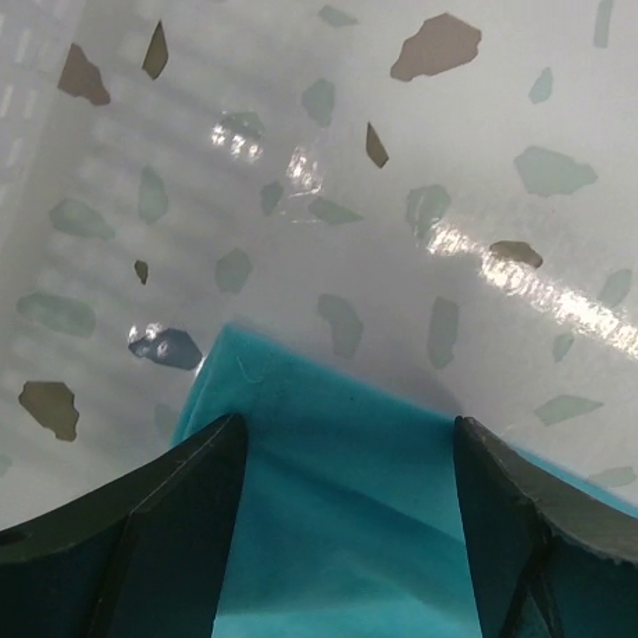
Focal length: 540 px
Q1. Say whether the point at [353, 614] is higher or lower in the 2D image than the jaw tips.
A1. Lower.

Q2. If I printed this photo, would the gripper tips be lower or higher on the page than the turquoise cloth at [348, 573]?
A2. Higher.

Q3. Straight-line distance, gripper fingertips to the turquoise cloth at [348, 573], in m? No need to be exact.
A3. 0.04 meters.

